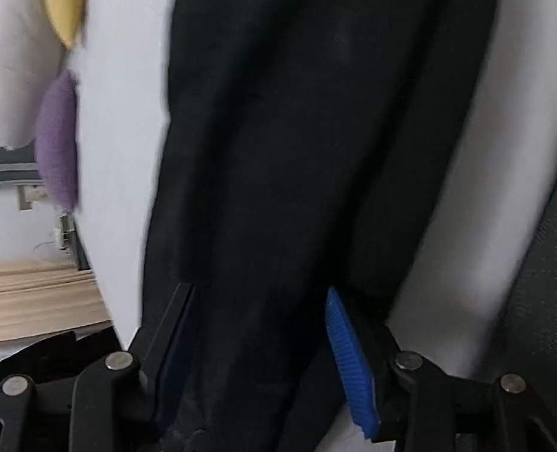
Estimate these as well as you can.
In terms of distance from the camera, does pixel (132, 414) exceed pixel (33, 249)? no
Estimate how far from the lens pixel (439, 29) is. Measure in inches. 4.0 inches
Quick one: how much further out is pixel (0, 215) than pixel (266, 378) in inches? 76.2 inches
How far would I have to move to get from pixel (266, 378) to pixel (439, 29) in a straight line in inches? 6.6 inches
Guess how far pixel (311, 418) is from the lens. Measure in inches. 6.5 inches
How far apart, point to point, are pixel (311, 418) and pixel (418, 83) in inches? 6.2 inches
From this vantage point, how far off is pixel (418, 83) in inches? 4.5 inches
